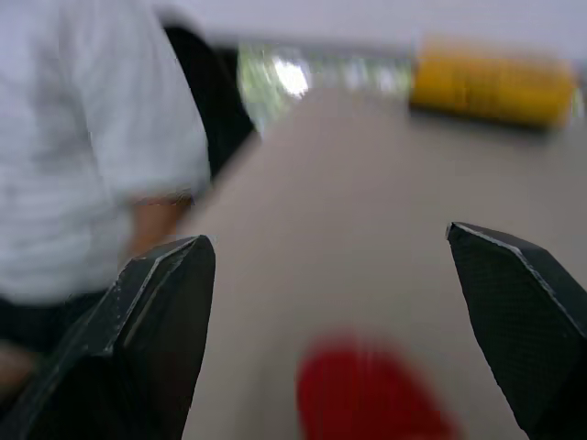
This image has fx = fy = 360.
the surface at (x=519, y=345) distance to camera	2.8 inches
the surface at (x=43, y=237) distance to camera	16.9 inches
the surface at (x=154, y=73) distance to camera	16.6 inches
the surface at (x=522, y=357) distance to camera	2.7 inches
the surface at (x=191, y=152) distance to camera	17.8 inches
the surface at (x=518, y=302) distance to camera	2.7 inches
the surface at (x=55, y=78) depth (from camera)	14.9 inches
line length the surface at (x=519, y=345) to the surface at (x=154, y=73)	17.9 inches
